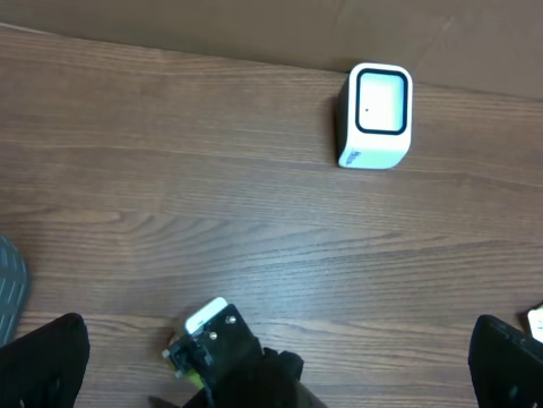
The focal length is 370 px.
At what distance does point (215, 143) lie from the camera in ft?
1.684

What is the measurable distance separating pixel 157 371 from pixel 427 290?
1.167 ft

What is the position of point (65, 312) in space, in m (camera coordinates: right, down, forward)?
(-0.235, 0.123, 0.418)

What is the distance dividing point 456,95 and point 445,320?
0.365 metres

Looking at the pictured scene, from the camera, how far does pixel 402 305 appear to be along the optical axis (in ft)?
1.580

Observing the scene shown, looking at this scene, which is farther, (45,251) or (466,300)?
(466,300)

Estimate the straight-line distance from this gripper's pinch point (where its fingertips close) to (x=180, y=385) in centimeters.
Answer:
37.5

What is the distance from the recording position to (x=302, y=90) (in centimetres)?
56.2

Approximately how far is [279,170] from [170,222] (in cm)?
16.4

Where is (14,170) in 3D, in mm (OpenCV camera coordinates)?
(-322, -42, 459)

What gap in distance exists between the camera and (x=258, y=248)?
47.6 centimetres

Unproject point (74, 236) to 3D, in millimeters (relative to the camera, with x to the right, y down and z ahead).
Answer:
(-239, 39, 446)

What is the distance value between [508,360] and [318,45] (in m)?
0.539

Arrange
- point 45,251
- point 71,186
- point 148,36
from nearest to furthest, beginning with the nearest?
point 45,251, point 71,186, point 148,36

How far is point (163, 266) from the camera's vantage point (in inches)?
17.75

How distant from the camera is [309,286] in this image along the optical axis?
1.544 ft

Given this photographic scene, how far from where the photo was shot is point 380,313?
47.4 centimetres

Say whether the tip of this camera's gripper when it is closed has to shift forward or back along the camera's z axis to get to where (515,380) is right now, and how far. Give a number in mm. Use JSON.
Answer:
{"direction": "back", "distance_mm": 23}

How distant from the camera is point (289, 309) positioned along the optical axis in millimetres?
458

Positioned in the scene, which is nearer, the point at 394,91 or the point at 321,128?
the point at 394,91

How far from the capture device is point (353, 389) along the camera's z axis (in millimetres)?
440

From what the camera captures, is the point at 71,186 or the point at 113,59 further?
the point at 113,59

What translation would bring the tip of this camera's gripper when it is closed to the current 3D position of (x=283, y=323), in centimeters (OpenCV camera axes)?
(1.5, 11.3, 35.6)

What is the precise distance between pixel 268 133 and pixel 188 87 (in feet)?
0.440

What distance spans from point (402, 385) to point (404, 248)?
17.4 cm

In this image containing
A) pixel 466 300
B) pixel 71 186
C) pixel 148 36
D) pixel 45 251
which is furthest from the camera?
pixel 148 36

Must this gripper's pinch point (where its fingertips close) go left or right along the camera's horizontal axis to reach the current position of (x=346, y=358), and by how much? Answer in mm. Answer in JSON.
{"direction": "right", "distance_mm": 93}
